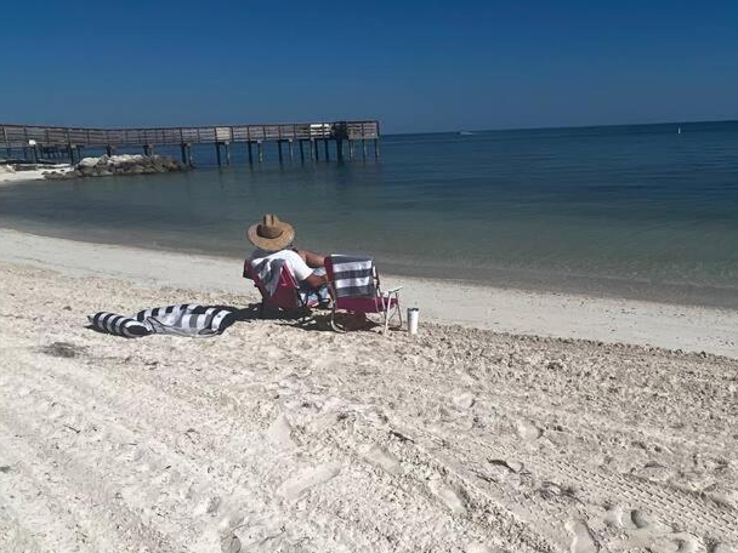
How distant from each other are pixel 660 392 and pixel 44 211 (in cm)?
2279

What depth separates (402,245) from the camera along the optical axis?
13844 millimetres

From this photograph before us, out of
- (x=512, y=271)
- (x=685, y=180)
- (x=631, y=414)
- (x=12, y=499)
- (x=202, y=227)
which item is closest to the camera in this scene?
(x=12, y=499)

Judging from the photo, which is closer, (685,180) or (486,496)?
(486,496)

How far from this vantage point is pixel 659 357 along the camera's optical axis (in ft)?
17.9

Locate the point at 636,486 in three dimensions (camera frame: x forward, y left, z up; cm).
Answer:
(324, -142, -112)

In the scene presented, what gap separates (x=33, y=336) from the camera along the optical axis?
6424 millimetres

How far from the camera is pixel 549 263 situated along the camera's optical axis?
439 inches

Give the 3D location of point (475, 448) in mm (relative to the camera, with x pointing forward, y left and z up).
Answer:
(3778, -639, -1031)

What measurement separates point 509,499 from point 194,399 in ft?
8.13

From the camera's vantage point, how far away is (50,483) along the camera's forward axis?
3.55 m

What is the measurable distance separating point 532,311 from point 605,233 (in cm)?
727

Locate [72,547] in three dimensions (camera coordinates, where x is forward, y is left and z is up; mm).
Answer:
(2974, 1309, -1211)

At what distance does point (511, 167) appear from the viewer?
40.8 m

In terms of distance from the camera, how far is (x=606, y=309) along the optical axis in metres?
7.53

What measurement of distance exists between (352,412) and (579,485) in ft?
5.32

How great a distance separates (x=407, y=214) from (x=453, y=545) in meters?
17.0

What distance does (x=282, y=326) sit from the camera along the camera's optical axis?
21.9 feet

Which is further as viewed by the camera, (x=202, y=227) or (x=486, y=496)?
(x=202, y=227)

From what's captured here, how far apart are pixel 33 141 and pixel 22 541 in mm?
47982

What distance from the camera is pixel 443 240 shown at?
557 inches

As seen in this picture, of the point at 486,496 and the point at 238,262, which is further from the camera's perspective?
the point at 238,262

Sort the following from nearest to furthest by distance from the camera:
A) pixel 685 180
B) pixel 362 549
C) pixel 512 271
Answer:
pixel 362 549 → pixel 512 271 → pixel 685 180
